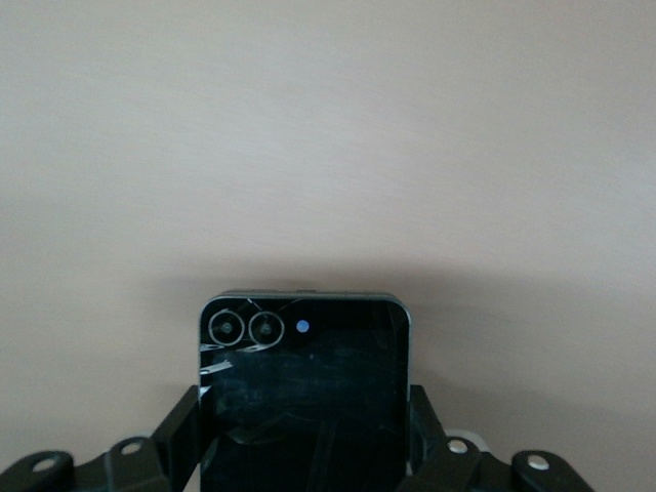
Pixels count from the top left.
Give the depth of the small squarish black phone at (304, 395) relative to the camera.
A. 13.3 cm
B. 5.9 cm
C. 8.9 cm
A.
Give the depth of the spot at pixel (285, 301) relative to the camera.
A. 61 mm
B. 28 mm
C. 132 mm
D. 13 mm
C.
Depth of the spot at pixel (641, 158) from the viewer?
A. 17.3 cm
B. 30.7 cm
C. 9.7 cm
A.
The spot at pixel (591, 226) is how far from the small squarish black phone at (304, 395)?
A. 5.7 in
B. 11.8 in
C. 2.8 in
A.
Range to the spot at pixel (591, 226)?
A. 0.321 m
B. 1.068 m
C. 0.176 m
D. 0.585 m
C.
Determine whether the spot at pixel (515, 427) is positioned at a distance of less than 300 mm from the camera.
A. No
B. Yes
B.
